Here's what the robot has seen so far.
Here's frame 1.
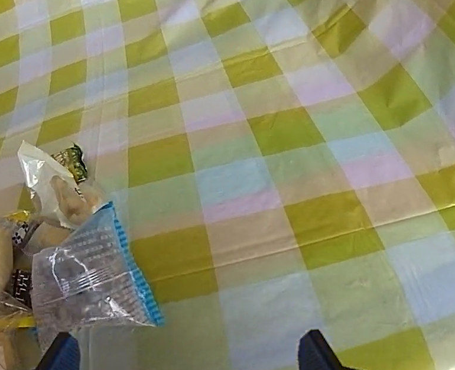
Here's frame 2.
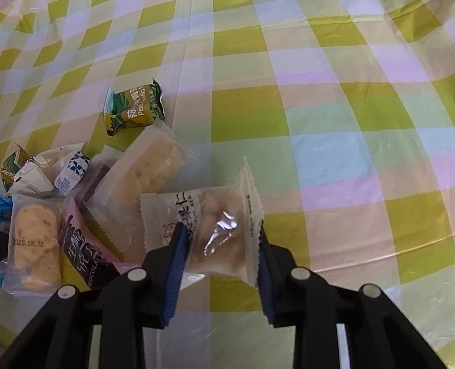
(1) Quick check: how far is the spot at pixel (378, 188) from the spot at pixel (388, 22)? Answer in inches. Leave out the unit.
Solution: 8.9
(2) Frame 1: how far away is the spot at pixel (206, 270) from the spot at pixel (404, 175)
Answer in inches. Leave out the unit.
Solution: 6.8
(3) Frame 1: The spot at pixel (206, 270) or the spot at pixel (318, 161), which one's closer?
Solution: spot at pixel (206, 270)
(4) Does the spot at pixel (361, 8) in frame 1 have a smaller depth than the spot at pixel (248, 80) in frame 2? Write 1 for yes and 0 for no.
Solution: 0
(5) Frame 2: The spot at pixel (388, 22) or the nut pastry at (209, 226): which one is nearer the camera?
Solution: nut pastry at (209, 226)
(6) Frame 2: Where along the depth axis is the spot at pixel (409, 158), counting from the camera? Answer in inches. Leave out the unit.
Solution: 5.6
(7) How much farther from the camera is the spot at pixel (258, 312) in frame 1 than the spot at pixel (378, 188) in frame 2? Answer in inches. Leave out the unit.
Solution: 2.7
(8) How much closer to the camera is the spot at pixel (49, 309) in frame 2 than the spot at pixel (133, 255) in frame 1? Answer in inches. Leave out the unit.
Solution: 7.6
